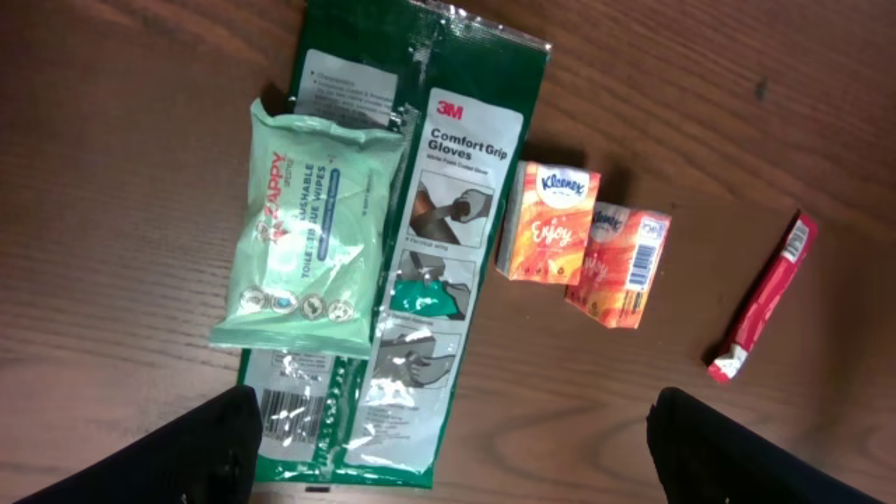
> How far do the fingertips need to slide left or right to match up with the red packet @ x=779, y=273 (centimetres)? Roughly is fine.
Estimate: 27 centimeters to the right.
> Next target the green glove pack @ x=412, y=69: what gripper-frame move gets the fingertips there (centimetres)? Roughly is fine.
2 centimeters to the left, 5 centimeters up and 20 centimeters forward, relative to the hand.
> Determine the left-right offset of the barcode @ x=290, y=410 from the fingertips. Measure in centimetres. Roughly is fine.
Roughly 10 centimeters to the left.
